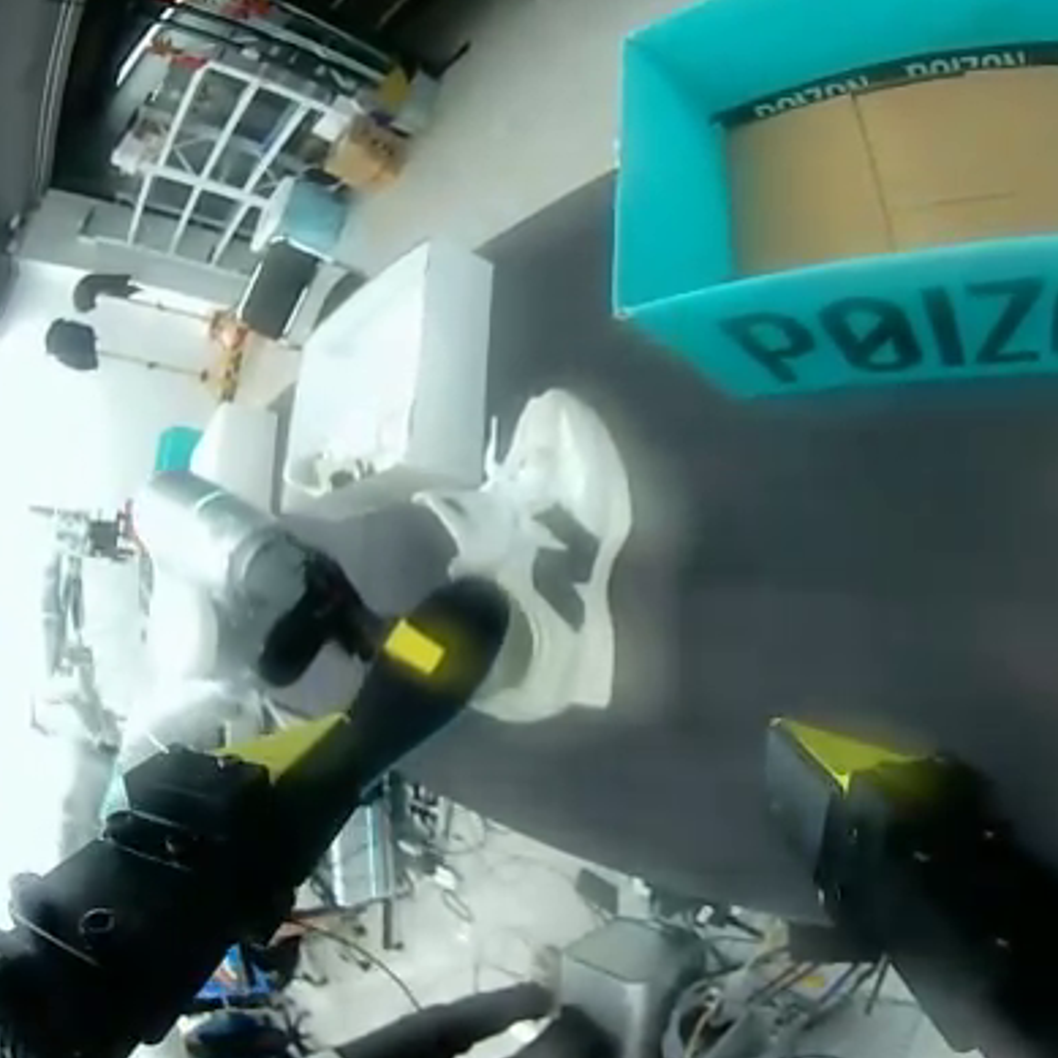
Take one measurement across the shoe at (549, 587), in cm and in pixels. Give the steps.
Real span ~ 23.4 cm
Opposite edges: (509, 445), (584, 706)
Apparent span = sqrt((584 - 509)**2 + (706 - 445)**2) = 272 px
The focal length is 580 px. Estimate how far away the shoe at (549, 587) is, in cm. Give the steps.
Depth = focal length * real span / apparent span = 580 * 23.4 / 272 = 49.9 cm
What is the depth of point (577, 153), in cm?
174.6
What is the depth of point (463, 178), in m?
2.26
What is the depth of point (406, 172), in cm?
269.3
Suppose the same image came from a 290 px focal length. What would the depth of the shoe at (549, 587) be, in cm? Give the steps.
Depth = focal length * real span / apparent span = 290 * 23.4 / 272 = 24.9 cm
